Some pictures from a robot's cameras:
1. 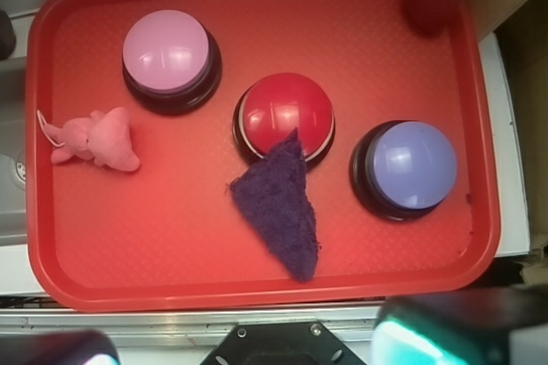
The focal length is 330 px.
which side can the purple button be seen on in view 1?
left
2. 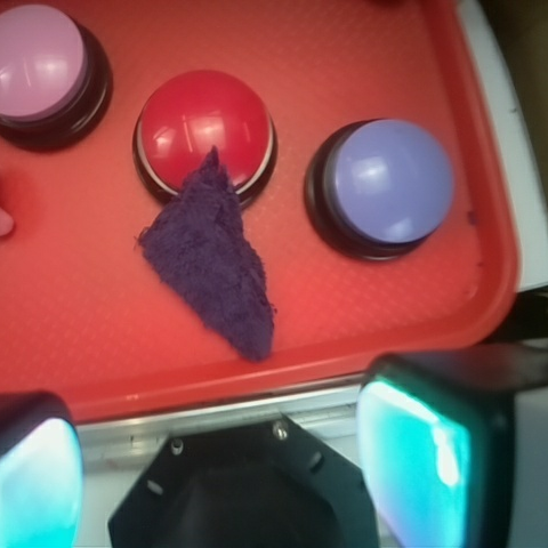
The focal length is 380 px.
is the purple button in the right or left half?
right
